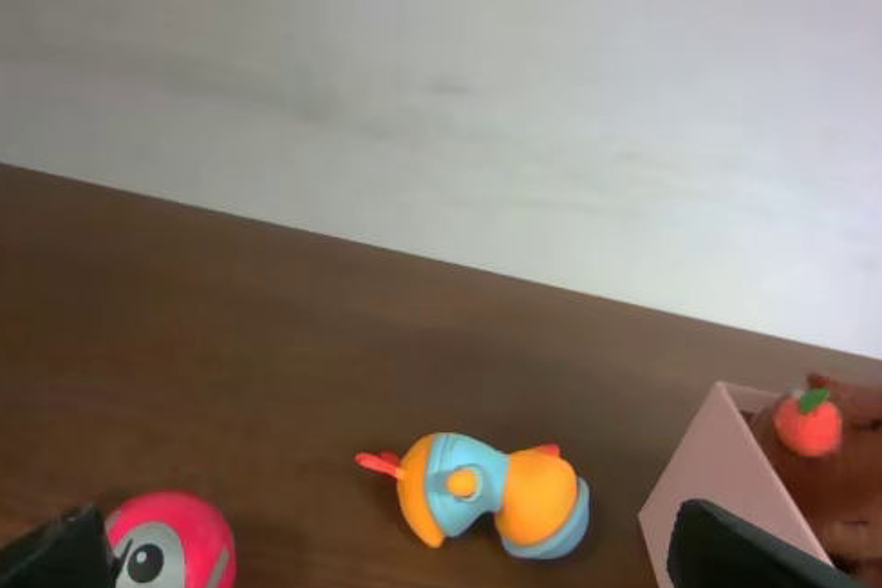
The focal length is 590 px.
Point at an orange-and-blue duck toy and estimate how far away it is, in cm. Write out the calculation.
Location: (461, 480)
Edge pixels: (399, 485), (587, 507)
Size in the image = √((587 − 399)² + (507 − 485)²) = 189 px
Physical size ≈ 9.6 cm
Distance from the camera = focal length × physical size ÷ size in the image = 590 × 9.6 ÷ 189 = 30.0 cm
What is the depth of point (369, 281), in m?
0.554
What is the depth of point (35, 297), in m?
0.436
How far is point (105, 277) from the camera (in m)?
0.477
